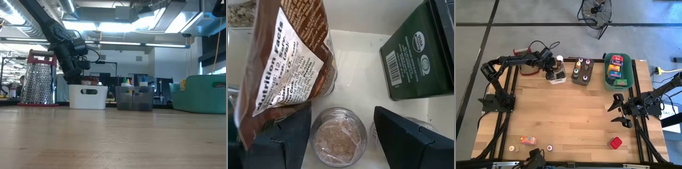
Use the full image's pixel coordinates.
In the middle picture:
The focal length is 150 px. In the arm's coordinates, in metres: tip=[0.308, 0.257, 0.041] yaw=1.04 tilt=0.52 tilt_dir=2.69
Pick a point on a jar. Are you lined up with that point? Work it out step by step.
Jar: pixel (338, 136)
Where the gripper would land: (342, 112)
Offset right in the picture: about -0.003 m
Offset up in the picture: about -0.015 m
Picture right, in the arm's axes = (cos(yaw), sin(yaw)) = (cos(1.04), sin(1.04)) = (0.506, 0.862)
Picture up, in the arm's axes = (-sin(yaw), cos(yaw)) = (-0.862, 0.506)
Move = offset right * picture right + offset up * picture up = -0.003 * (0.506, 0.862) + (-0.015) * (-0.862, 0.506) = (0.011, -0.010) m
Target = tip + move = (0.308, 0.257) + (0.011, -0.010) = (0.319, 0.247) m
Distance to move = sqrt(0.011^2 + (-0.010)^2) = 0.015 m
Lined up (within 0.02 m)? 0.015 < 0.02, so yes
